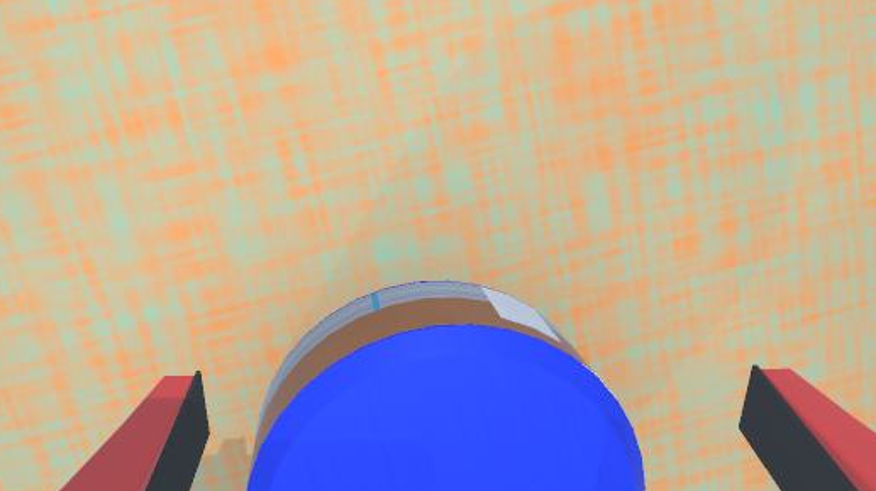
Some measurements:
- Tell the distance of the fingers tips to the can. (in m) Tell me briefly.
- The can is 0.055 m away.
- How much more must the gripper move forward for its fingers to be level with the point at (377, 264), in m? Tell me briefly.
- Something like 0.071 m.
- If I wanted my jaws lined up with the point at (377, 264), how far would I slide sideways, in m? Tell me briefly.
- For the point at (377, 264): 0.015 m to the left.
